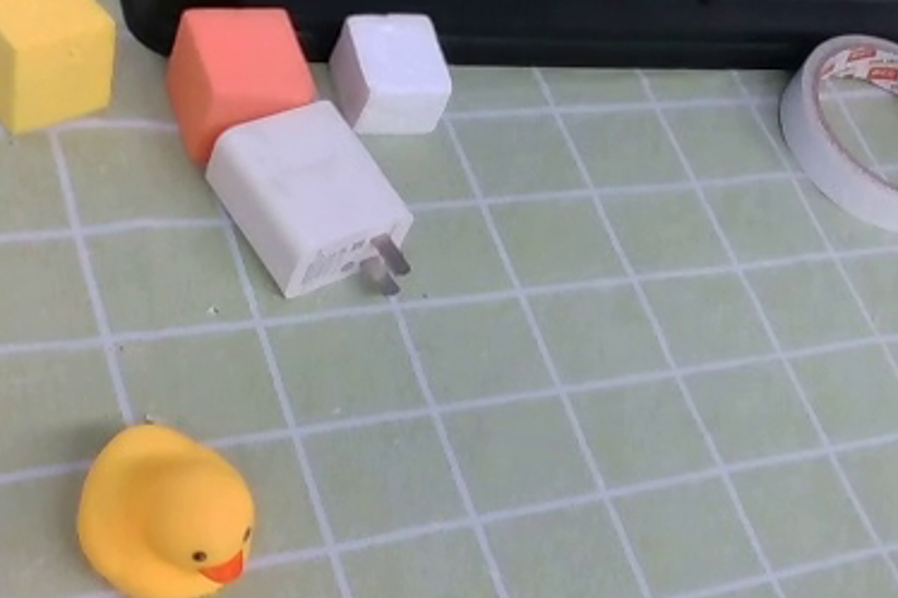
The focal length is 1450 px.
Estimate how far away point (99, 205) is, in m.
0.461
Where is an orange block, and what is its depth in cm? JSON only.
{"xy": [236, 56], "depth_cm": 47.2}
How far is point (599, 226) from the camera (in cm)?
53.7
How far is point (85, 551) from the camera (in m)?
0.389
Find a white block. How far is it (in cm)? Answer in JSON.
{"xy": [392, 78], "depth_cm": 50.5}
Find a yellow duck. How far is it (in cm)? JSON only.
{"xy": [166, 510], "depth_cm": 37.5}
